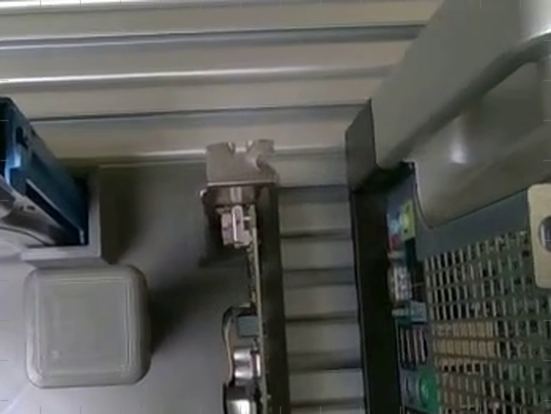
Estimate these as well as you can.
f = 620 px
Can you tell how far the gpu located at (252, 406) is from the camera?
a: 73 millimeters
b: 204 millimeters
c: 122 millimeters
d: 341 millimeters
b
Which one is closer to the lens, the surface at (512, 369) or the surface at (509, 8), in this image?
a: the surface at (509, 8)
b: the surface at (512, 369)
a
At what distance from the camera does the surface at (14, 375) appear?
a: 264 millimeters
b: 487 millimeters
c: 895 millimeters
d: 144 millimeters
a
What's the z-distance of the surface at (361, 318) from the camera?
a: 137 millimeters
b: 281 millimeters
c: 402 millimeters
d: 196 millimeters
b
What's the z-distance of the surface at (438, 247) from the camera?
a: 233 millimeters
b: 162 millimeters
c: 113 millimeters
a
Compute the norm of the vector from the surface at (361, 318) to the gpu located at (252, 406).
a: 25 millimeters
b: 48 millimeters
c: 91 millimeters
c
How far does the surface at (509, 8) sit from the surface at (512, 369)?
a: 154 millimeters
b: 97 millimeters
b
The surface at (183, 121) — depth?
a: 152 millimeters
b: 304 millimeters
b
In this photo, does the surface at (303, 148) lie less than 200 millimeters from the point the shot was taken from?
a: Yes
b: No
b
